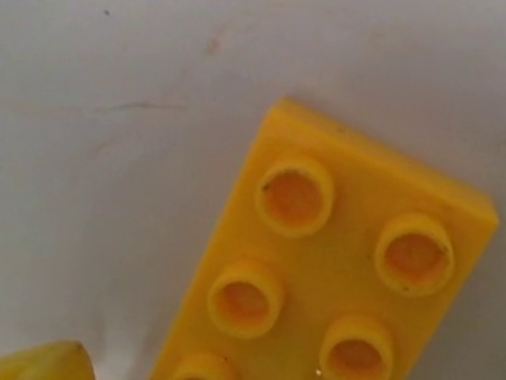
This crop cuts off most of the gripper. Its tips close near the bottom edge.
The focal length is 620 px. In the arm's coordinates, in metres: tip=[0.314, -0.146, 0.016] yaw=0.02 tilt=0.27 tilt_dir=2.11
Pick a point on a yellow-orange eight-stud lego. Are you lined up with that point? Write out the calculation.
Yellow-orange eight-stud lego: pixel (343, 252)
Spot straight below the gripper: (321, 373)
Error right in the picture: about 0.004 m
Error up in the picture: about 0.024 m
Picture right, in the arm's axes = (cos(yaw), sin(yaw)) = (cos(0.02), sin(0.02)) = (1.000, 0.020)
Picture up, in the arm's axes = (-sin(yaw), cos(yaw)) = (-0.020, 1.000)
Move = error right * picture right + error up * picture up = 0.004 * (1.000, 0.020) + 0.024 * (-0.020, 1.000) = (0.004, 0.024) m
New position = tip + move = (0.314, -0.146) + (0.004, 0.024) = (0.318, -0.122) m
Length of the move = sqrt(0.004^2 + 0.024^2) = 0.024 m
Lined up (within 0.02 m)? 0.024 >= 0.02, so no
